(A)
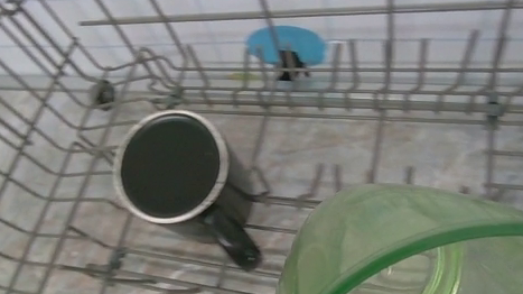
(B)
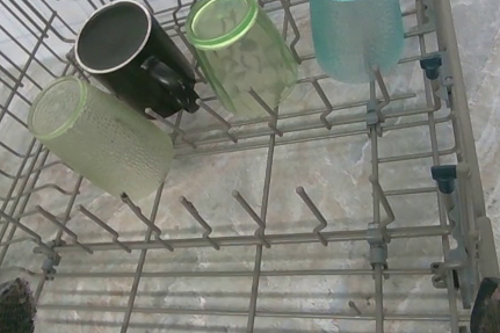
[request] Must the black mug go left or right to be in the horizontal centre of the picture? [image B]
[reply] right
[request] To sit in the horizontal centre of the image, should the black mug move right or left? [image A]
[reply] right
